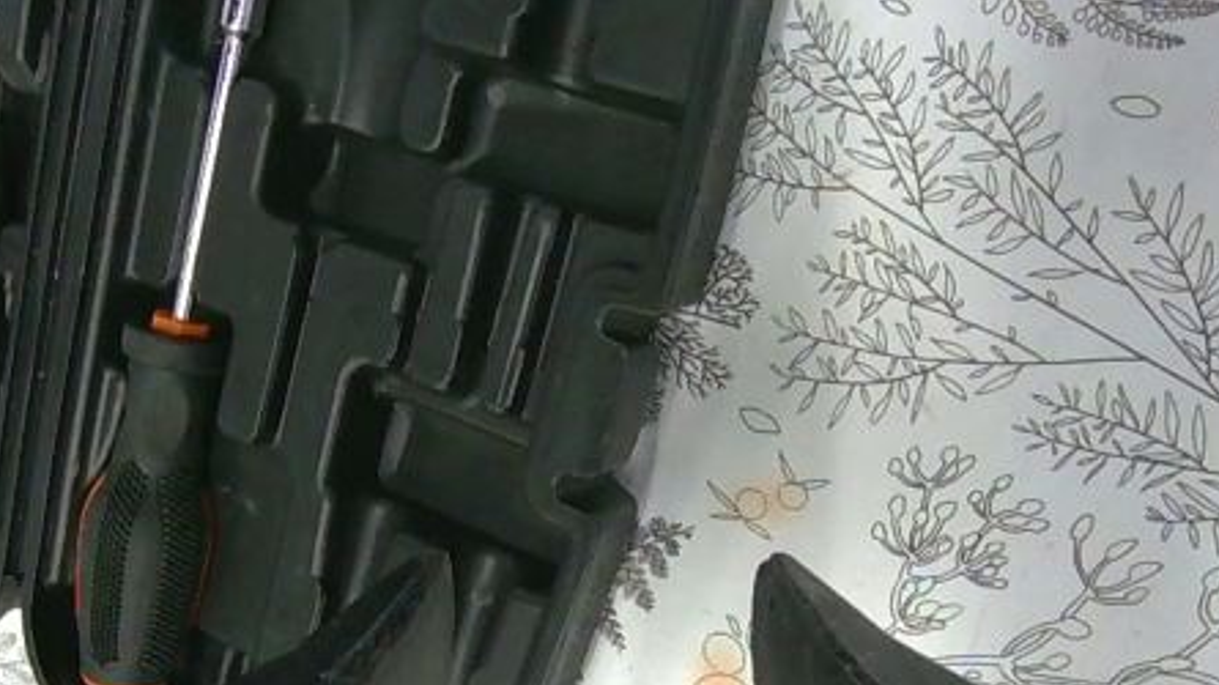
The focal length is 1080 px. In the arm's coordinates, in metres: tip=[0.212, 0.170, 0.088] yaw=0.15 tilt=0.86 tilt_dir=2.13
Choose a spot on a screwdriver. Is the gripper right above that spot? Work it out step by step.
Screwdriver: at (154, 532)
Where the gripper would land: (767, 496)
Offset right in the image ≈ -0.139 m
Offset up in the image ≈ -0.012 m
Image right, in the arm's axes = (cos(yaw), sin(yaw)) = (cos(0.15), sin(0.15)) = (0.989, 0.149)
Image up, in the arm's axes = (-sin(yaw), cos(yaw)) = (-0.149, 0.989)
Move = offset right · image right + offset up · image up = -0.139 · (0.989, 0.149) + (-0.012) · (-0.149, 0.989) = (-0.136, -0.033) m
Goal = tip + move = (0.212, 0.170) + (-0.136, -0.033) = (0.076, 0.137) m
Length of the move = √((-0.136)² + (-0.033)²) = 0.140 m
Lined up (within 0.02 m)? 0.140 ≥ 0.02, so no
